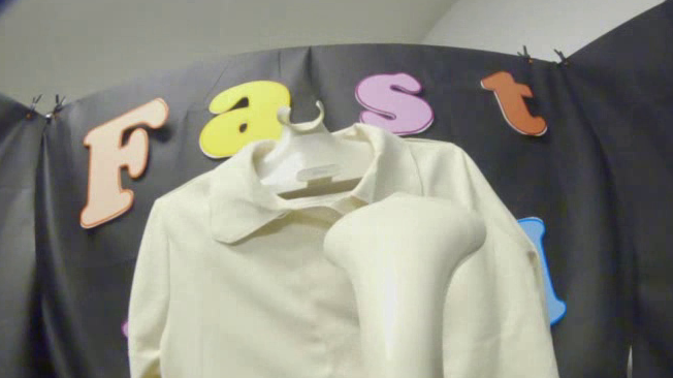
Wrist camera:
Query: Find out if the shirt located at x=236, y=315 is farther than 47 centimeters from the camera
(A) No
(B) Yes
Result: (A) No
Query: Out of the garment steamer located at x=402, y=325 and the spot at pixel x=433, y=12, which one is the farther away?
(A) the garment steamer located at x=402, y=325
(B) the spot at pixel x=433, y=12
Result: (B) the spot at pixel x=433, y=12
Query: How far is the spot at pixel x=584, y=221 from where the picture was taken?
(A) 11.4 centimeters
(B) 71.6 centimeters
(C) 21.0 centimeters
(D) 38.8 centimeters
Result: (B) 71.6 centimeters
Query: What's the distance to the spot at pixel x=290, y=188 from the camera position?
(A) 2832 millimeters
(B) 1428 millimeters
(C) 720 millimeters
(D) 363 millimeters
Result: (D) 363 millimeters
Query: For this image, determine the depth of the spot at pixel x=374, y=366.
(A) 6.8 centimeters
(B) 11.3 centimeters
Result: (B) 11.3 centimeters
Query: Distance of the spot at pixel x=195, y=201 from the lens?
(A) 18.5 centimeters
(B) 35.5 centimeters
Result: (B) 35.5 centimeters
